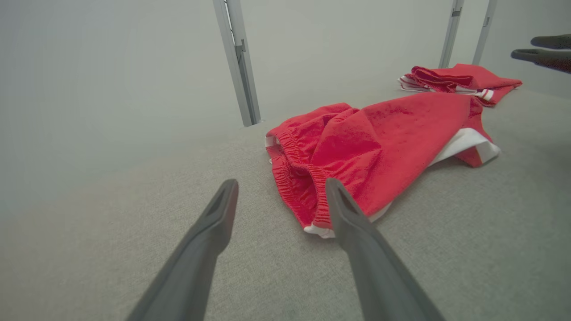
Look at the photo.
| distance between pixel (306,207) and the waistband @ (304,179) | 30 mm |
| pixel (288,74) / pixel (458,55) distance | 884 mm |
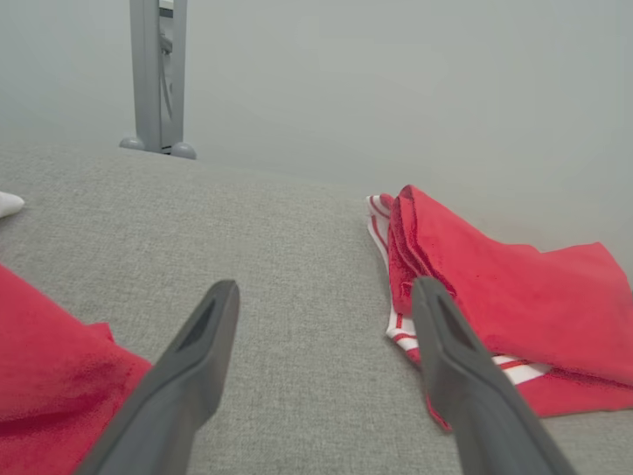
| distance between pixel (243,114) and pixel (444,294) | 636 mm |
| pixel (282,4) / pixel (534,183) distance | 498 mm |
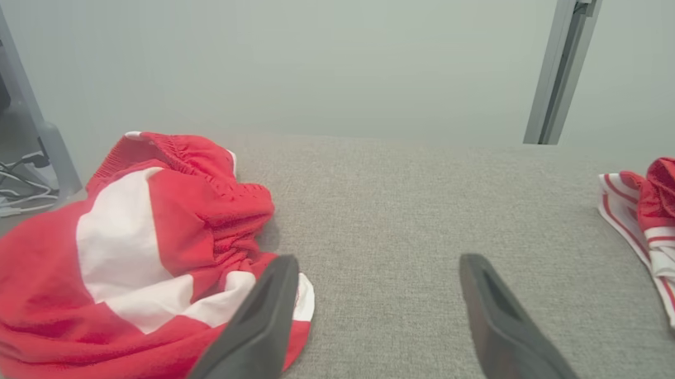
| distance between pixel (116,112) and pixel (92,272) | 759 mm |
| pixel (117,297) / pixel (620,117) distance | 832 mm |
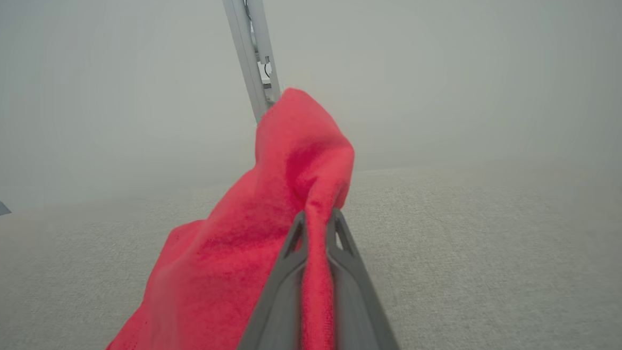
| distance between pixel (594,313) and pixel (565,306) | 18 mm |
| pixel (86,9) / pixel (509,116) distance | 951 mm |
